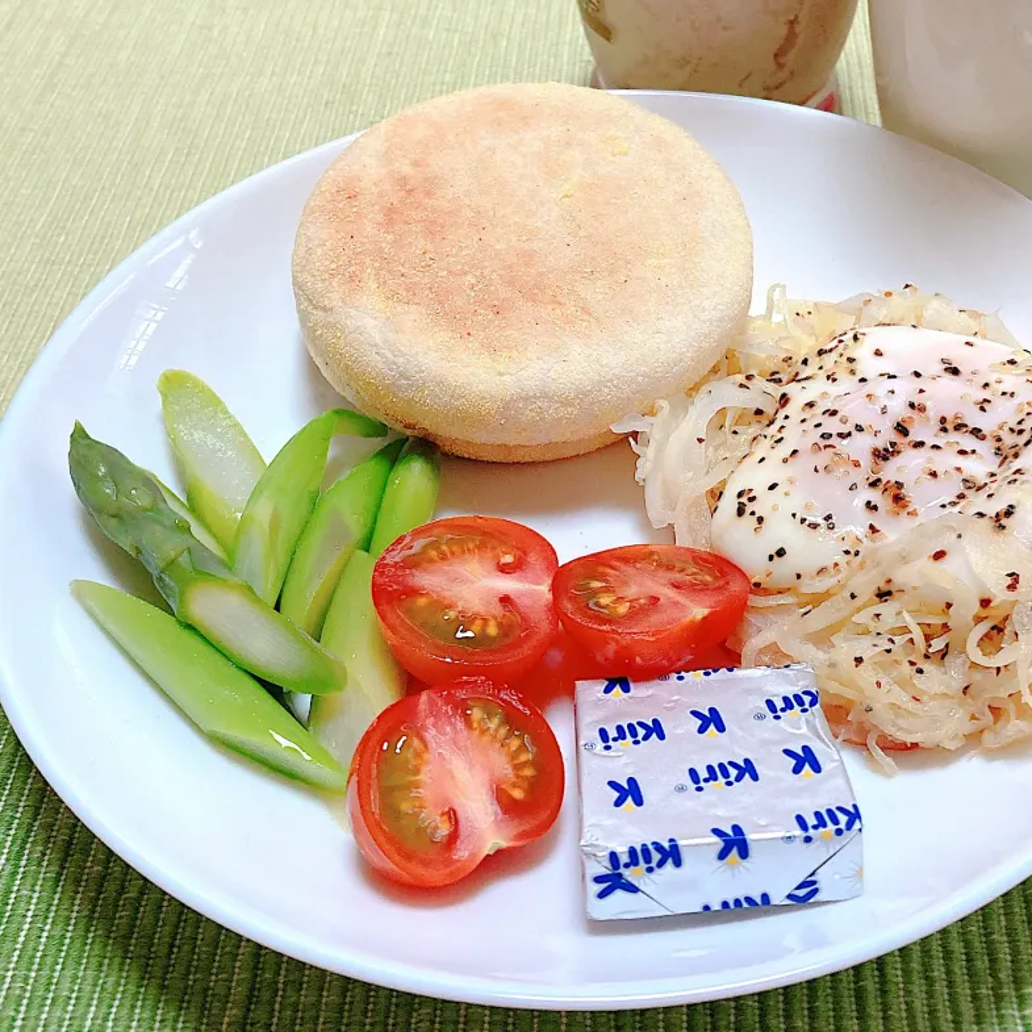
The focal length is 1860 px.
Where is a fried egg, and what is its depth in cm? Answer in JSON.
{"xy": [913, 448], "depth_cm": 33.7}
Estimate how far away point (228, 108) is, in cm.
48.4
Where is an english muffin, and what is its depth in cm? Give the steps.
Location: (518, 267)
Endpoints: (293, 291), (751, 243)
Span in the image = sqrt((751 - 293)^2 + (291 - 243)^2) = 461 px
Physical span: about 8.9 cm
Depth = focal length * physical span / span in the image = 1860 * 8.9 / 461 = 35.9 cm
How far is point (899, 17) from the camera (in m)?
0.398
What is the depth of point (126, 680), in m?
0.313
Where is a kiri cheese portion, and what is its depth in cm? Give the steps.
Location: (711, 796)
Endpoints: (580, 774), (861, 819)
Span in the image = sqrt((861 - 580)^2 + (819 - 774)^2) = 285 px
Physical span: about 4.4 cm
Depth = focal length * physical span / span in the image = 1860 * 4.4 / 285 = 28.7 cm
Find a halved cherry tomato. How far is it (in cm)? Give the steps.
Location: (452, 782)
Endpoints: (355, 840), (547, 722)
Span in the image = sqrt((547 - 355)^2 + (840 - 722)^2) = 225 px
Physical span: about 3.5 cm
Depth = focal length * physical span / span in the image = 1860 * 3.5 / 225 = 28.9 cm
